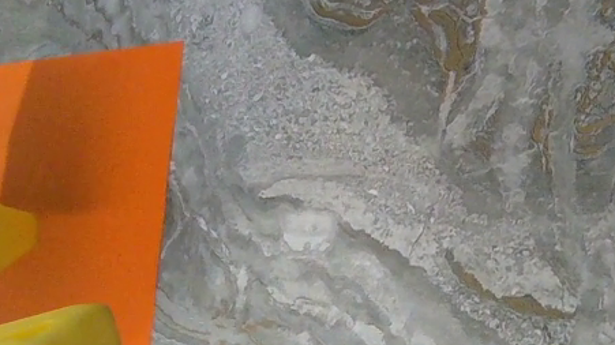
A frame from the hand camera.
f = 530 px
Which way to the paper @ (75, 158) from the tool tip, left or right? left
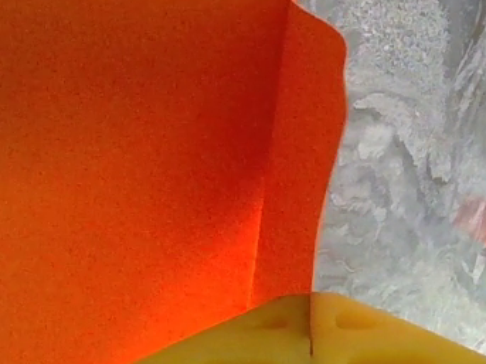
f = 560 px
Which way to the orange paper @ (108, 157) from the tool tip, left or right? left
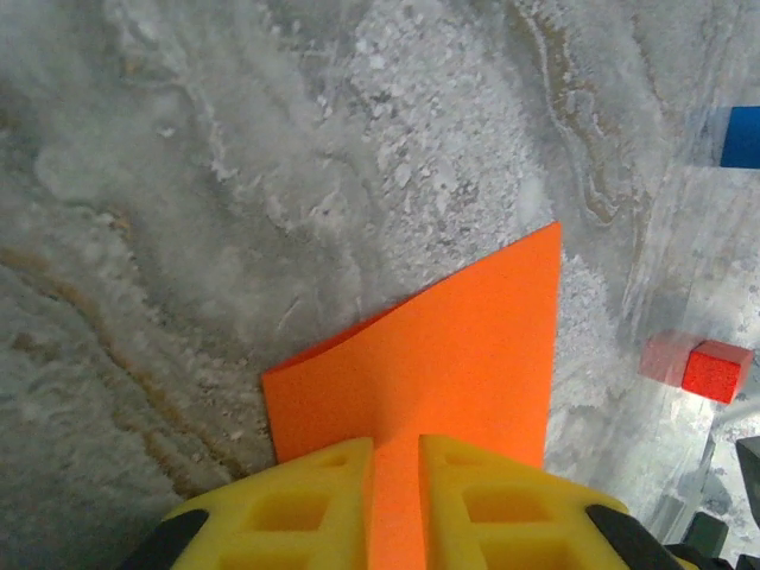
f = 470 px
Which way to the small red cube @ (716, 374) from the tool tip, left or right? right
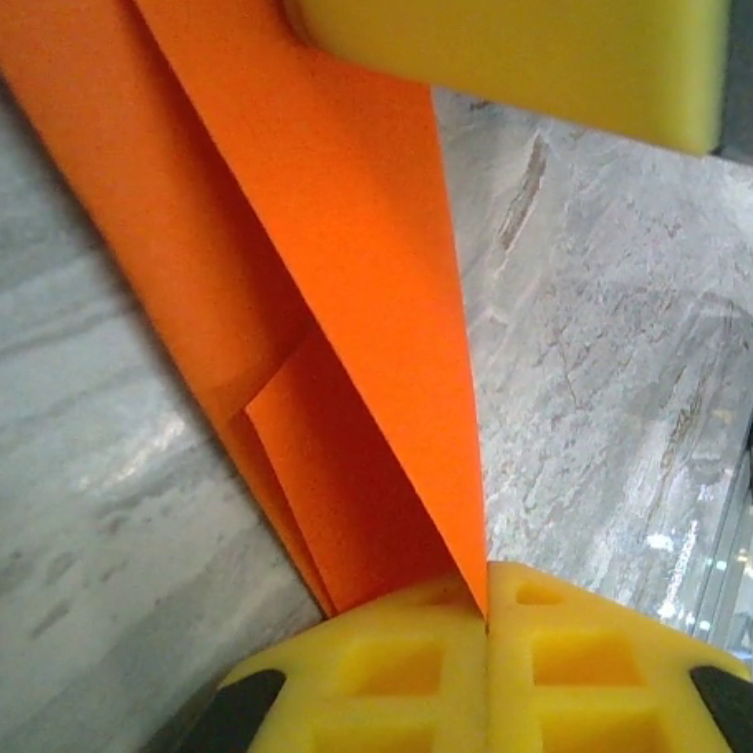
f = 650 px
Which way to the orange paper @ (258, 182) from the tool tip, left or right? left
